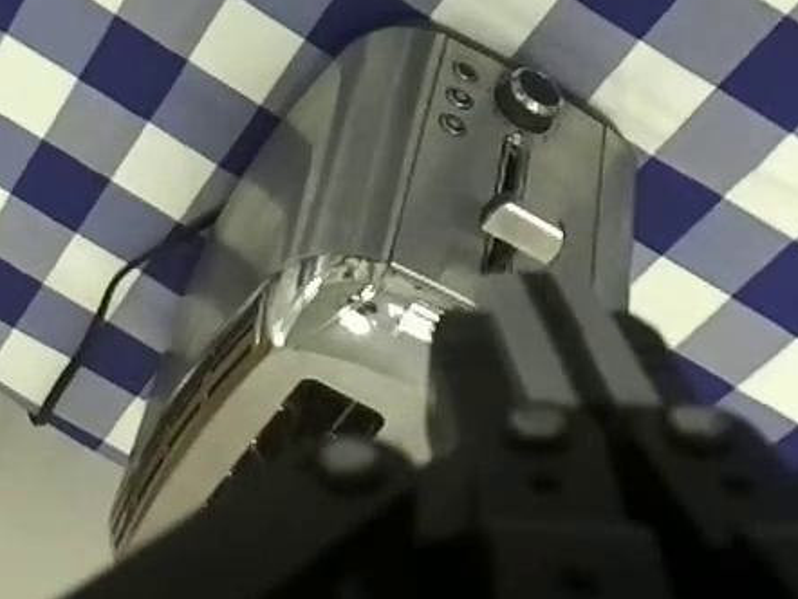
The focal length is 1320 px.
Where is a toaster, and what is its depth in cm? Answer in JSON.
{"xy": [436, 177], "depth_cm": 50.9}
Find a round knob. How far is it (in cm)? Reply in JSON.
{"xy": [524, 92], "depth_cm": 54.5}
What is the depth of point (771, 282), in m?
0.633
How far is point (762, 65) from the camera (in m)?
0.571
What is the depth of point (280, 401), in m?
0.489
